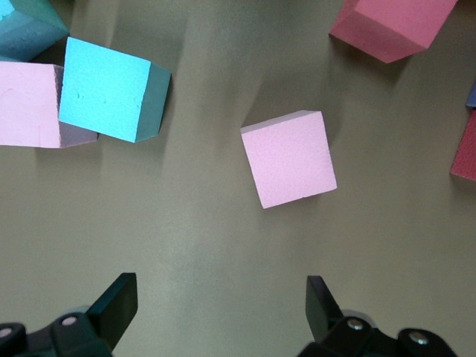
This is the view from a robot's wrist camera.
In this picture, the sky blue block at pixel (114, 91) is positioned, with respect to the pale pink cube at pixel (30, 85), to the right.
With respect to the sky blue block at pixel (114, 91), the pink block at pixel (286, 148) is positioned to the right in the frame.
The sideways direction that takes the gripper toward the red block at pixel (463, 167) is right.
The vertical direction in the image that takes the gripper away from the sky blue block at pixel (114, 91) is down.
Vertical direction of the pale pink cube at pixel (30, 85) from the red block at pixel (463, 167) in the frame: up
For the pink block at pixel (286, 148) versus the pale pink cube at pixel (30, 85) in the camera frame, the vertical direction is down.
